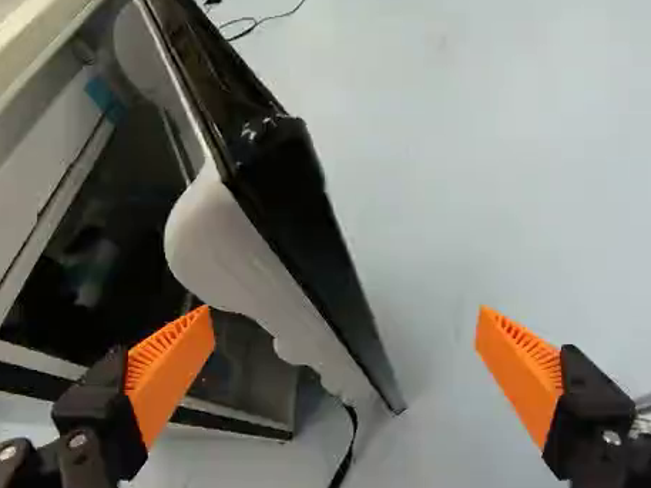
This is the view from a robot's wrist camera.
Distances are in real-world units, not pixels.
Please give distance of the point at (470, 201) from the point at (496, 181). Round it.
12 centimetres

Which one is closer up, the point at (252, 29) or the point at (496, 181)?
the point at (496, 181)

Which is further into the scene, the point at (423, 207) or the point at (368, 118)?
the point at (368, 118)

In this photo, does the point at (429, 170) lie less than 200 centimetres from the point the shot was taken from? Yes or no?
yes

hey which is further back, the point at (470, 201) or the point at (570, 259)
the point at (470, 201)

